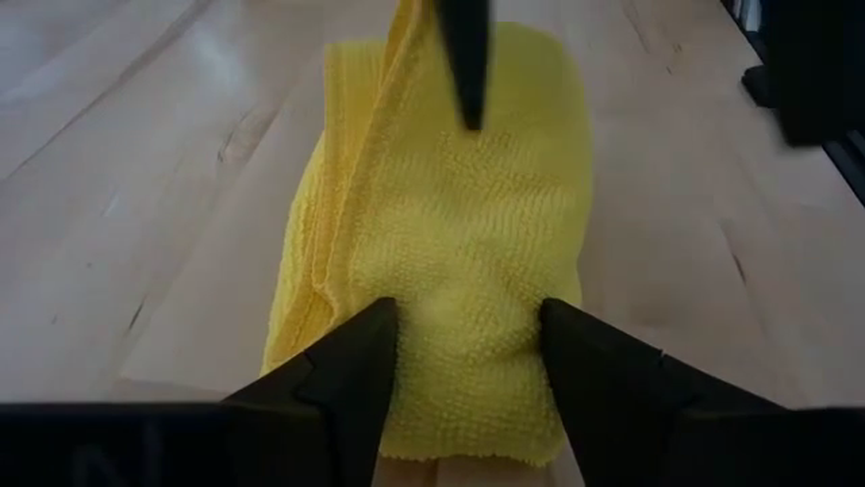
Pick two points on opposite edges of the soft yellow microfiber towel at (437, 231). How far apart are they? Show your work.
Physical size: about 8.4 cm
Edge pixels: (289, 215), (579, 248)
Size in pixels = sqrt((579 - 289)^2 + (248 - 215)^2) = 292 px
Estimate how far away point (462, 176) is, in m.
0.11
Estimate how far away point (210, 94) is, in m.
0.21
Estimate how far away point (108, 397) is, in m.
0.12
